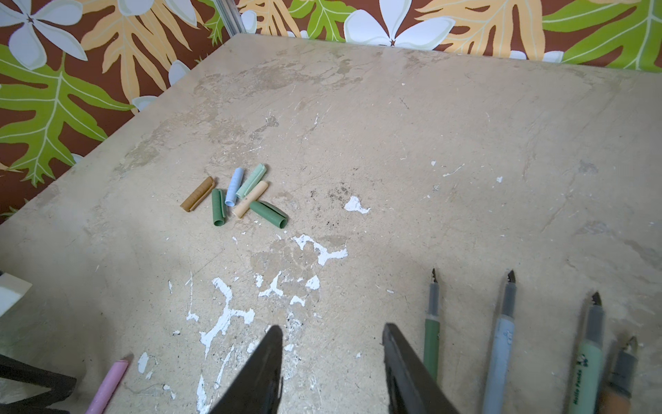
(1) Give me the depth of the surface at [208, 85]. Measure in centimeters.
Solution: 52.2 cm
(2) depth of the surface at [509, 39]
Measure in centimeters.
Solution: 37.5 cm
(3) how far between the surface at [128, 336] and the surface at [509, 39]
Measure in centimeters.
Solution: 65.2 cm
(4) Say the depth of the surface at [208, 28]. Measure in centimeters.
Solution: 63.0 cm
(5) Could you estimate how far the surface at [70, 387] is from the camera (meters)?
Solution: 0.235 m
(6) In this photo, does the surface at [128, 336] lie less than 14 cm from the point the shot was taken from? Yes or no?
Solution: no
